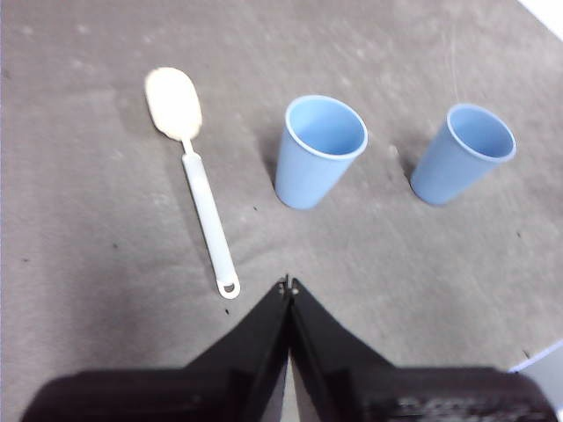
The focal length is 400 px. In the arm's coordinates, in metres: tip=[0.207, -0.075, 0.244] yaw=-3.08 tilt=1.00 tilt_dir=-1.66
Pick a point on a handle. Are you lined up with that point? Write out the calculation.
Handle: at (225, 274)
Spot straight below the gripper: (220, 416)
Gap right in the picture ≈ -0.008 m
Gap up in the picture ≈ 0.119 m
Picture right, in the arm's axes = (cos(yaw), sin(yaw)) = (cos(-3.08), sin(-3.08)) = (-0.998, -0.062)
Picture up, in the arm's axes = (-sin(yaw), cos(yaw)) = (0.062, -0.998)
Move = gap right × picture right + gap up × picture up = -0.008 × (-0.998, -0.062) + 0.119 × (0.062, -0.998) = (0.015, -0.118) m
Goal = tip + move = (0.207, -0.075) + (0.015, -0.118) = (0.222, -0.193) m
Length of the move = √(0.015² + (-0.118)²) = 0.119 m
Lined up (within 0.02 m)? 0.119 ≥ 0.02, so no
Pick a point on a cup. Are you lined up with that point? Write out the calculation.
Cup: at (325, 134)
Spot straight below the gripper: (220, 416)
Gap right in the picture ≈ 0.083 m
Gap up in the picture ≈ 0.272 m
Picture right, in the arm's axes = (cos(yaw), sin(yaw)) = (cos(-3.08), sin(-3.08)) = (-0.998, -0.062)
Picture up, in the arm's axes = (-sin(yaw), cos(yaw)) = (0.062, -0.998)
Move = gap right × picture right + gap up × picture up = 0.083 × (-0.998, -0.062) + 0.272 × (0.062, -0.998) = (-0.066, -0.277) m
Goal = tip + move = (0.207, -0.075) + (-0.066, -0.277) = (0.141, -0.352) m
Length of the move = √((-0.066)² + (-0.277)²) = 0.285 m
Lined up (within 0.02 m)? 0.285 ≥ 0.02, so no
